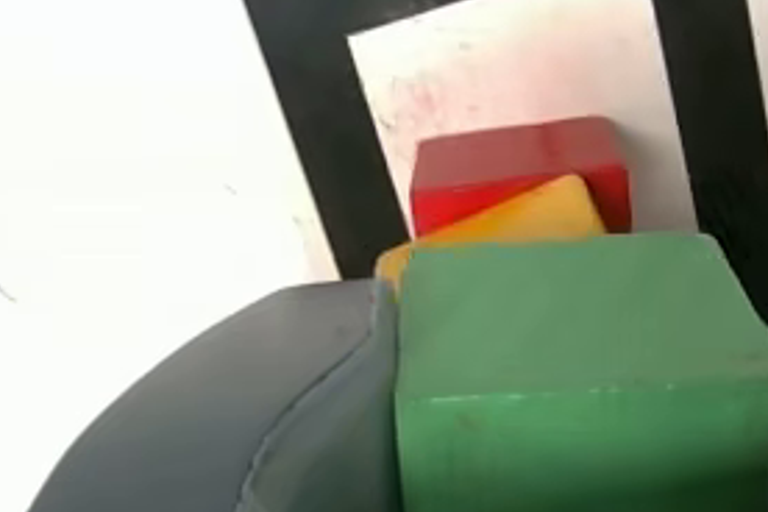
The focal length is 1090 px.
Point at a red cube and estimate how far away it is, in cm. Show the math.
Pixel: (468, 171)
Edge pixels: (412, 177), (627, 174)
Size in the image = √((627 - 412)² + (177 - 174)²) = 215 px
Actual size ≈ 4.0 cm
Distance = focal length × actual size / size in the image = 1090 × 4.0 / 215 = 20.3 cm
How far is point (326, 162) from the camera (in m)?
0.237
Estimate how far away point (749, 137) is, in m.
0.229
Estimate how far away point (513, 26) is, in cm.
22.2
